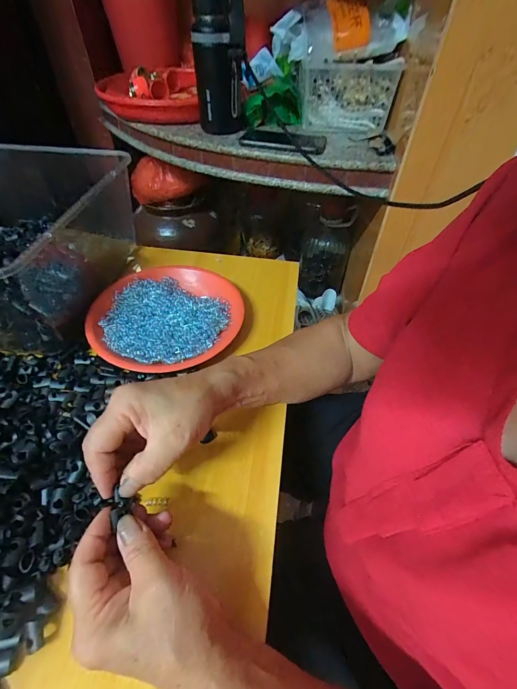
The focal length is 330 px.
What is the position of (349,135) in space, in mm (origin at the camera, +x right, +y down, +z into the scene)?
(201, -461, 730)

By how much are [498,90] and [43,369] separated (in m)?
0.745

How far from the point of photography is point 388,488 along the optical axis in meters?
0.244

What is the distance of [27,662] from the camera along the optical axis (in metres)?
0.220

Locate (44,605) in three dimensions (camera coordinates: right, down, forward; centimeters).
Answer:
(-15.7, 19.1, 23.3)

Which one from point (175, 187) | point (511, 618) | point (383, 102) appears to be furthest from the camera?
point (175, 187)

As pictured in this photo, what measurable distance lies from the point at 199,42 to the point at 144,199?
48.1 centimetres

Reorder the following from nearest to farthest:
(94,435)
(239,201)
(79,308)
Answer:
(94,435) → (79,308) → (239,201)

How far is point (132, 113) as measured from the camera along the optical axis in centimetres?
74.2

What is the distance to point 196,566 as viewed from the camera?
261 mm

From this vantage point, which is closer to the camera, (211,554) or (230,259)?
(211,554)

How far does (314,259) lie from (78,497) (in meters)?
0.982

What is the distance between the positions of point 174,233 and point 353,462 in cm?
98.1

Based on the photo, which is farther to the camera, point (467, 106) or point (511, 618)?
point (467, 106)

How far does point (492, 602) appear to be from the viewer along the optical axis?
0.509 ft

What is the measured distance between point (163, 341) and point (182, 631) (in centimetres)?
27.7

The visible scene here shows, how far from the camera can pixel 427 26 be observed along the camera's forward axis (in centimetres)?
68.2

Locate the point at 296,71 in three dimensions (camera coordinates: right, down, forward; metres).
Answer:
(0.094, -0.685, 0.833)

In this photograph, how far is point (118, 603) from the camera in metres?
0.188

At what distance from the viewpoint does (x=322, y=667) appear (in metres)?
0.281

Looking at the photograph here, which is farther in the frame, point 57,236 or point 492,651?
point 57,236

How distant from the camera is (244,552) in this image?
0.887 feet

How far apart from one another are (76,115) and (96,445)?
908mm
